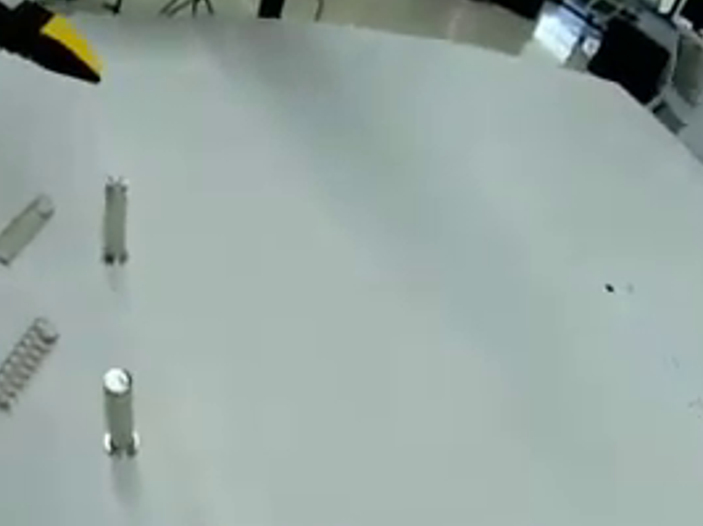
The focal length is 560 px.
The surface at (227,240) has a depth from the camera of 36 cm.
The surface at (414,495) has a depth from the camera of 27 cm.
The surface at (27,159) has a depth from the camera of 36 cm.
